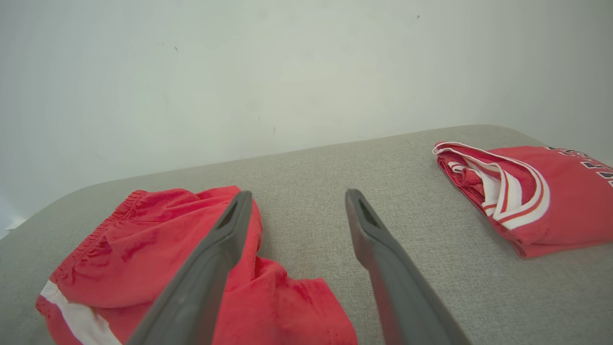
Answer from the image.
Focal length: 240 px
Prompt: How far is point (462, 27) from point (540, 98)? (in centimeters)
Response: Best guess: 28.8cm.

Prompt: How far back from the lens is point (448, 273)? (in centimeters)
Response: The camera is 20.3cm from point (448, 273).

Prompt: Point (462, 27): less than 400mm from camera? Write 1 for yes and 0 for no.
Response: 0

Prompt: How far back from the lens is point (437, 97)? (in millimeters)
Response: It's about 586mm away.

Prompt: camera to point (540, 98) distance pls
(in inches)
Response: 22.4in from the camera.

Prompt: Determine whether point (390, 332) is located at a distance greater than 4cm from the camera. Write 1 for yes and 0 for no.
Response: 1

